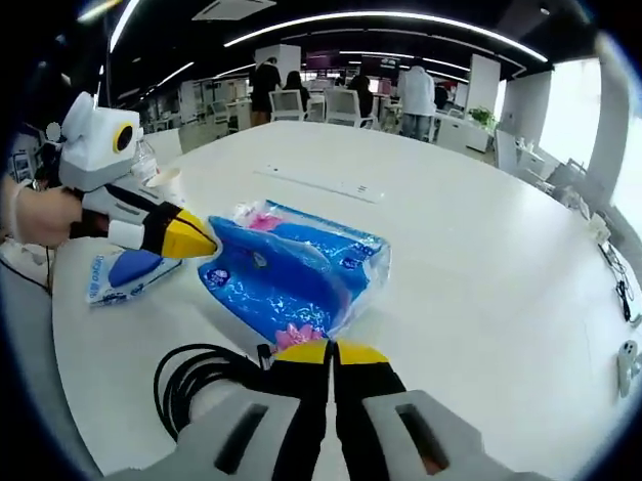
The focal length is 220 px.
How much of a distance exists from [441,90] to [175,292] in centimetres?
546.3

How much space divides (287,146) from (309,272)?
0.57m

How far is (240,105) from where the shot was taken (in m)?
3.46

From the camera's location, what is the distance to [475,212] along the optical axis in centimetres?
34.1

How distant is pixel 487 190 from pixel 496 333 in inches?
17.13

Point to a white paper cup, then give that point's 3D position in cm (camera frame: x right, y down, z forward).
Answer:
(166, 182), at (-23.7, -8.9, 26.0)

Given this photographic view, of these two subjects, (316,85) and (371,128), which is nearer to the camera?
(371,128)

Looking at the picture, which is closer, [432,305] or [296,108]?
[432,305]

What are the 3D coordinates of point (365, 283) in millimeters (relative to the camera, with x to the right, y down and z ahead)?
(28, 27, 132)

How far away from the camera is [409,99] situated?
1.90m

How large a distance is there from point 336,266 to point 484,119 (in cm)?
334.2

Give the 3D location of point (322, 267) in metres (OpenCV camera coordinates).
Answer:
(0.001, 0.017, 0.135)

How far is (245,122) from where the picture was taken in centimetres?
361.8

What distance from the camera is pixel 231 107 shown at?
3.67 m

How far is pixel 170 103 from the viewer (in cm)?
371.5

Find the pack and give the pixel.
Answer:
(289, 277)

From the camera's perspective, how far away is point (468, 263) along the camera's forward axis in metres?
0.24

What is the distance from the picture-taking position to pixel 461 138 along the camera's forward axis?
2084 mm

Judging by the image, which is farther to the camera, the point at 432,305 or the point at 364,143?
the point at 364,143
